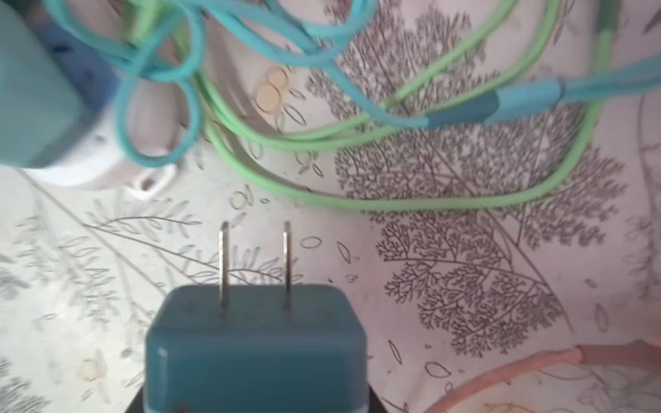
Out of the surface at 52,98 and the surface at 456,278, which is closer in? the surface at 52,98
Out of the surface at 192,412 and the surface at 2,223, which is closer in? the surface at 192,412
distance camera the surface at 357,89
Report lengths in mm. 147 millimeters
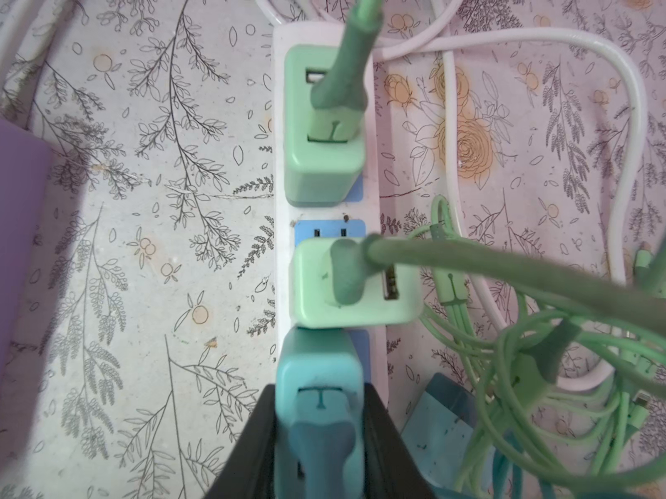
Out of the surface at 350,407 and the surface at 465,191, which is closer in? the surface at 350,407
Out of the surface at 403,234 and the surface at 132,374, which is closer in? the surface at 132,374
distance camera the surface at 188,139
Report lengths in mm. 149 millimeters
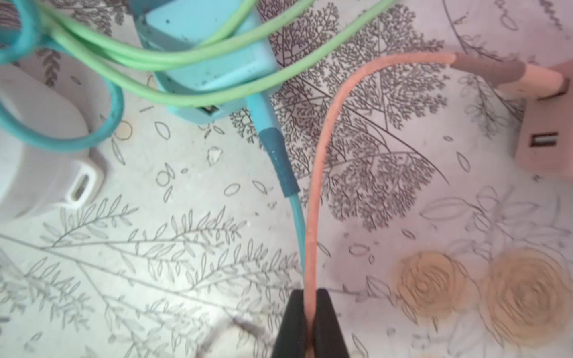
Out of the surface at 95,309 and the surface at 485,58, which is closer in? the surface at 485,58
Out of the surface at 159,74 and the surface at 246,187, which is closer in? the surface at 159,74
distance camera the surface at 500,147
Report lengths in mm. 109 millimeters
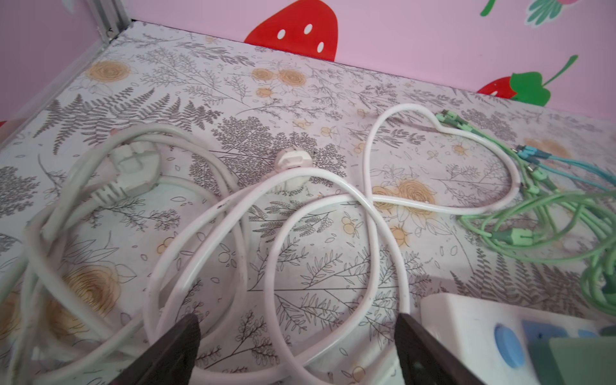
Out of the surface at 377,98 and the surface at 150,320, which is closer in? the surface at 150,320
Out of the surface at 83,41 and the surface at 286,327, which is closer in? the surface at 286,327
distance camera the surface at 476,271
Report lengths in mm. 181 millimeters
